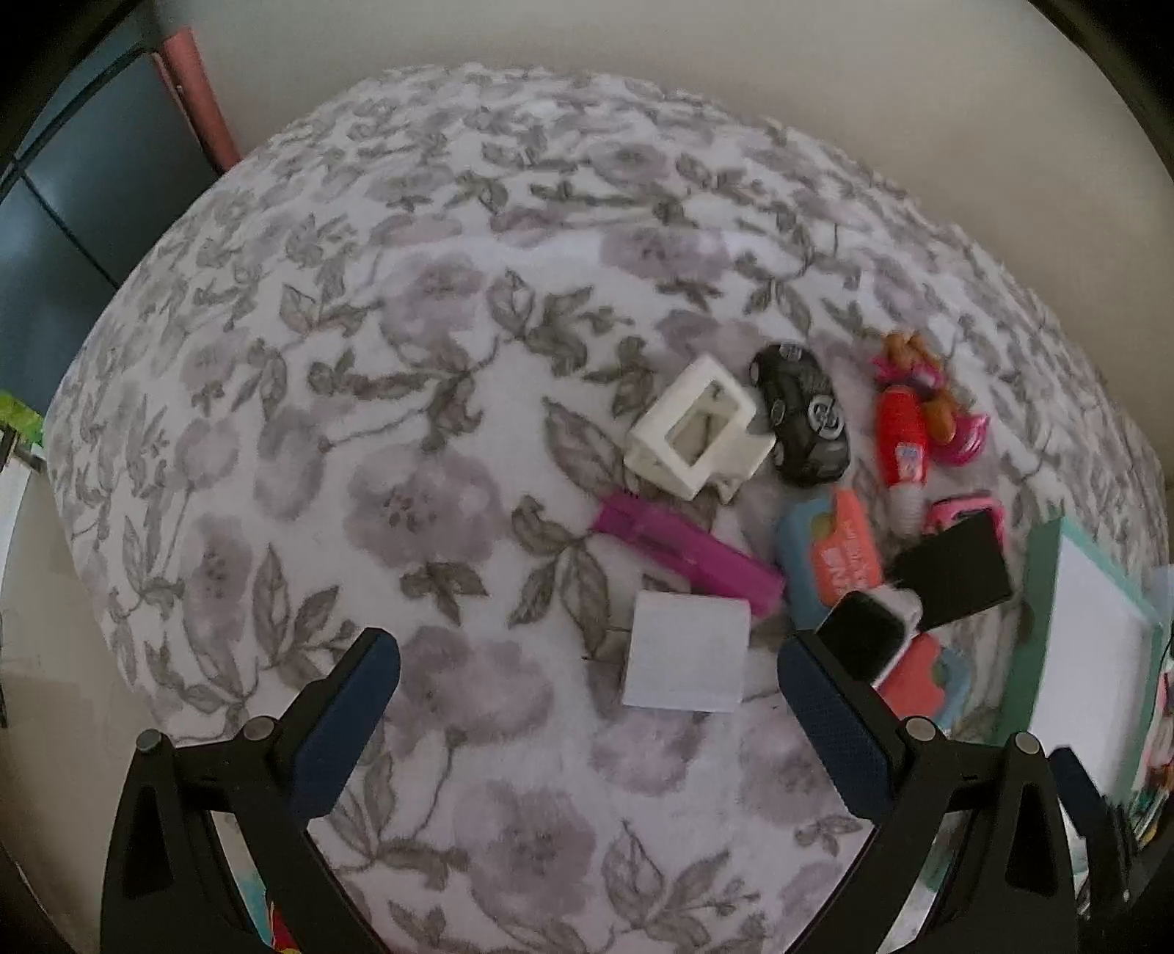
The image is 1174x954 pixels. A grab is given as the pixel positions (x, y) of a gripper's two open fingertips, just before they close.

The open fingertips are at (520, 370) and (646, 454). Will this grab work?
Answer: No

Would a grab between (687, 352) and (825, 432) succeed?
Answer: No

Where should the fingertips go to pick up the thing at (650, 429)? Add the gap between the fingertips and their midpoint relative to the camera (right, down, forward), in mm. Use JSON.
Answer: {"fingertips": [[638, 398], [765, 497]], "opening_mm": 68, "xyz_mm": [49, -24, 183]}

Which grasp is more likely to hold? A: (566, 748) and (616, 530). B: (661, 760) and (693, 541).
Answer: B

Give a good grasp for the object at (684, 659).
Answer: [[594, 642], [756, 658]]

